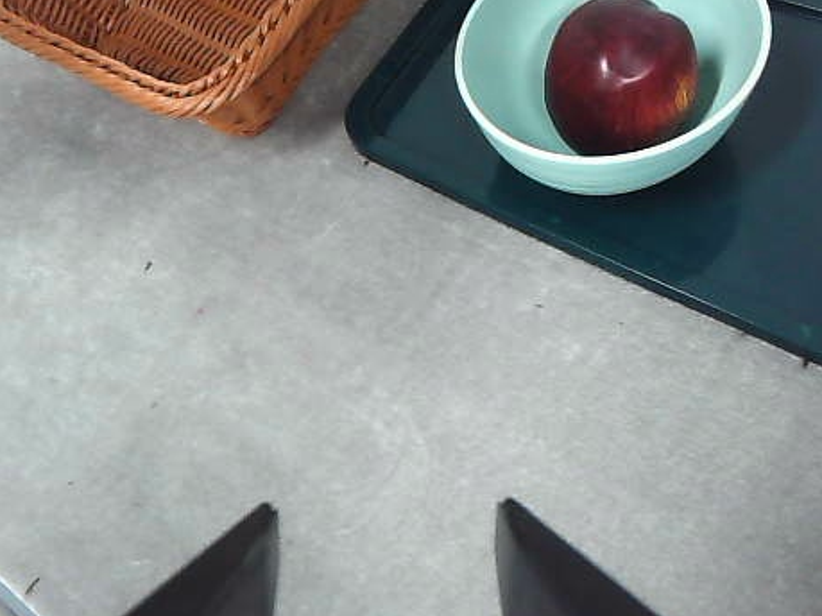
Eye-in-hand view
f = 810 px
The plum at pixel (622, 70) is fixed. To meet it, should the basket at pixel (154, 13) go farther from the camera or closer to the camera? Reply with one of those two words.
closer
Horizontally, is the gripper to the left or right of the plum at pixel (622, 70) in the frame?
left
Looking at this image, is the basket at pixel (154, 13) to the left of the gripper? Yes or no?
yes
